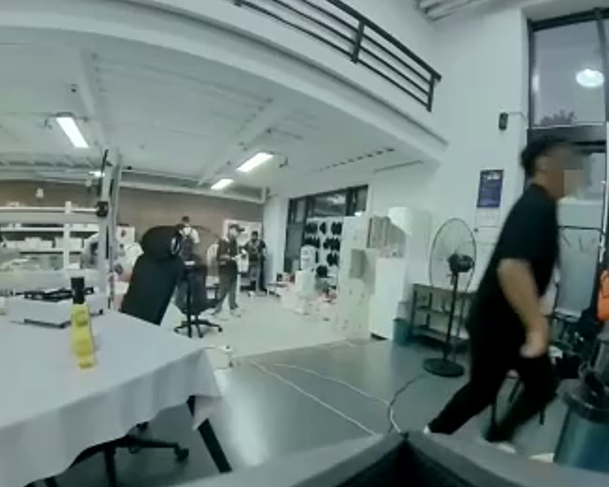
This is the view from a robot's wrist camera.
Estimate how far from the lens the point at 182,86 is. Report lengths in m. 2.978 m
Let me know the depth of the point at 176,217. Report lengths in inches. 240.1 in
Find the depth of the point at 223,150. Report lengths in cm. 476.0 cm
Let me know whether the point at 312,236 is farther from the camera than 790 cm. no
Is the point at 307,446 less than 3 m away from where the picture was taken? yes
